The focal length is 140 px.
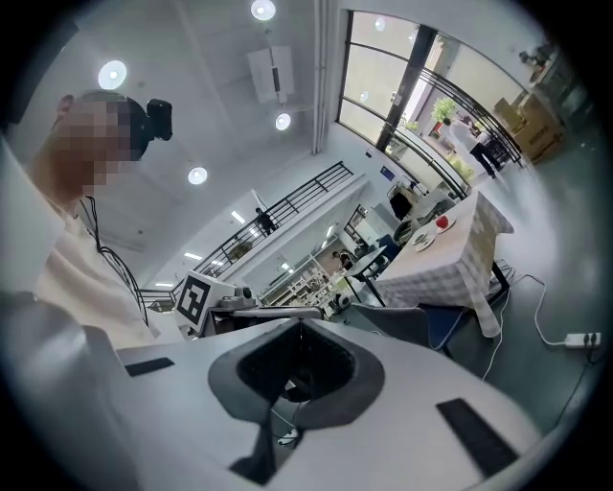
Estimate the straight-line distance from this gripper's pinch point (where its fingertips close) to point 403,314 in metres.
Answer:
0.604

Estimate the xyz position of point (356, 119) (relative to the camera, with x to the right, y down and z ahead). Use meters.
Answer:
(1.655, -3.887, 3.359)

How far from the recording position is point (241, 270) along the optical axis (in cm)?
385.1

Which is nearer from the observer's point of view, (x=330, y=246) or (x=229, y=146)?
(x=229, y=146)

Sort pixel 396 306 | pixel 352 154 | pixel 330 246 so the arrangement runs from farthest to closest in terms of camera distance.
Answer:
pixel 330 246, pixel 352 154, pixel 396 306

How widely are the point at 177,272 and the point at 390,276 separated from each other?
6566 millimetres

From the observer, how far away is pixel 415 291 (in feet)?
2.270

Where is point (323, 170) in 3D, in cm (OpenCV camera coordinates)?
(75.3, -275.1, 471.1)

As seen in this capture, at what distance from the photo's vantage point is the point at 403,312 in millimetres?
486

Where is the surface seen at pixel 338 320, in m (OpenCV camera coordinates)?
(0.799, 1.577, 2.912)

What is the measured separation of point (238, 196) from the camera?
4731 millimetres

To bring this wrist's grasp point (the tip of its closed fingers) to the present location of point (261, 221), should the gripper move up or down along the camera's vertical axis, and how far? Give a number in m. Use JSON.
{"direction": "up", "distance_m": 0.925}

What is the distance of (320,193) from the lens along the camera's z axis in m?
4.480

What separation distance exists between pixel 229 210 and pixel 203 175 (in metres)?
1.777

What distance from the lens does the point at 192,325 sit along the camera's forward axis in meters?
0.137

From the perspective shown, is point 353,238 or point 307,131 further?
point 353,238

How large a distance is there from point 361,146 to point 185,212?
5862 millimetres

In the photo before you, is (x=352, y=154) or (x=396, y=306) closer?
(x=396, y=306)

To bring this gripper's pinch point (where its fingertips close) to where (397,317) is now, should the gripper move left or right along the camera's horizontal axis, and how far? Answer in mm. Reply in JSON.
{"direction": "right", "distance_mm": 413}

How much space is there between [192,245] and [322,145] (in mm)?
5991

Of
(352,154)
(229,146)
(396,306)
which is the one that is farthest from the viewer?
(352,154)

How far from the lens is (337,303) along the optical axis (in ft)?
11.099

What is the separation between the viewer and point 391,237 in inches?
82.44

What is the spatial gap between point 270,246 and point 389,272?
333.6cm

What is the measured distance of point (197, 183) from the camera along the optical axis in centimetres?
314.2

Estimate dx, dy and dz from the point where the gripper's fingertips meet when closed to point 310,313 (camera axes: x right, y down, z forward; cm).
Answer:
(1.7, 2.3, 5.4)

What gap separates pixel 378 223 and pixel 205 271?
6103 millimetres
